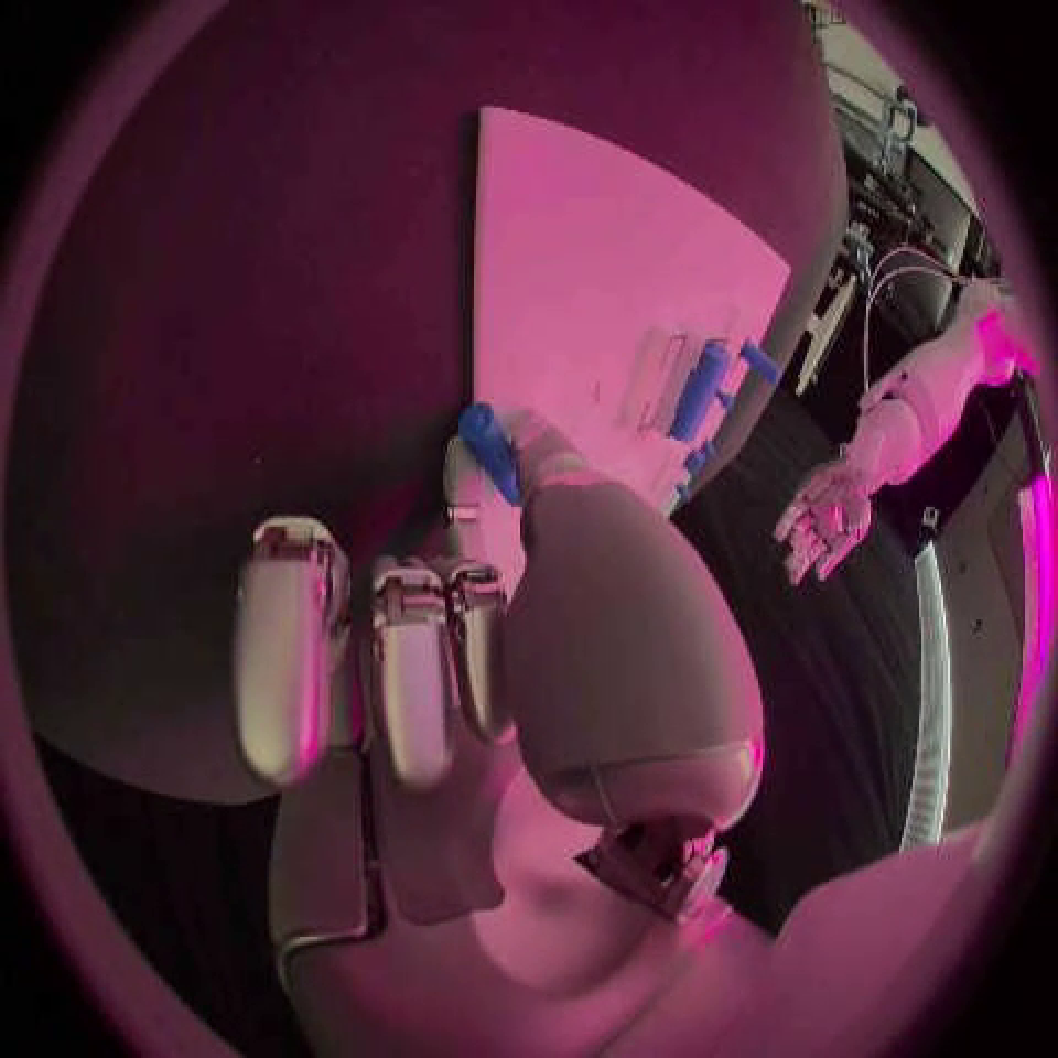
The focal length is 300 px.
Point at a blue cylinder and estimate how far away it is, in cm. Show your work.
Position in the image: (704, 384)
Endpoints: (677, 436), (722, 346)
Size in the image = sqrt((722 - 677)^2 + (436 - 346)^2) = 101 px
Physical size ≈ 6.2 cm
Depth = focal length * physical size / size in the image = 300 * 6.2 / 101 = 18.4 cm
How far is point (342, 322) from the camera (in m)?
0.068
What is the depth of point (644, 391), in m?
0.170
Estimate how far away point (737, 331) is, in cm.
20.6
